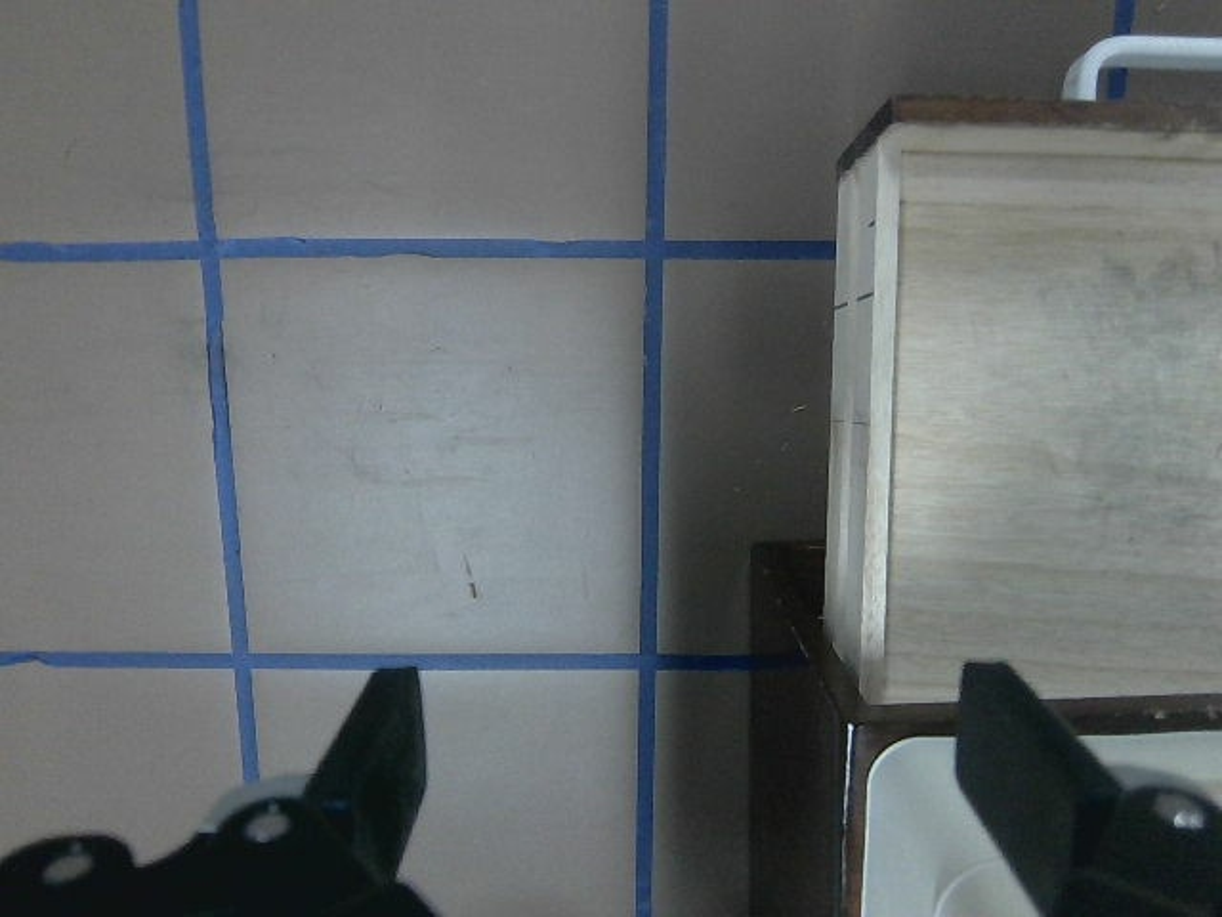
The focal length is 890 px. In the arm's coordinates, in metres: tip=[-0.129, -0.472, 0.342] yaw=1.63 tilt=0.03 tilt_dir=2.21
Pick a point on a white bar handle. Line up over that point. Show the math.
White bar handle: at (1152, 52)
Going straight down, the gripper lands at: (646, 408)
Offset right in the image ≈ 0.192 m
Offset up in the image ≈ 0.150 m
Image right, in the arm's axes = (cos(yaw), sin(yaw)) = (cos(1.63), sin(1.63)) = (-0.059, 0.998)
Image up, in the arm's axes = (-sin(yaw), cos(yaw)) = (-0.998, -0.059)
Move = offset right * image right + offset up * image up = 0.192 * (-0.059, 0.998) + 0.150 * (-0.998, -0.059) = (-0.161, 0.183) m
Target = tip + move = (-0.129, -0.472) + (-0.161, 0.183) = (-0.290, -0.289) m
Distance to move = sqrt((-0.161)^2 + 0.183^2) = 0.244 m
Lined up to begin with (within 0.02 m)? 0.244 >= 0.02, so no
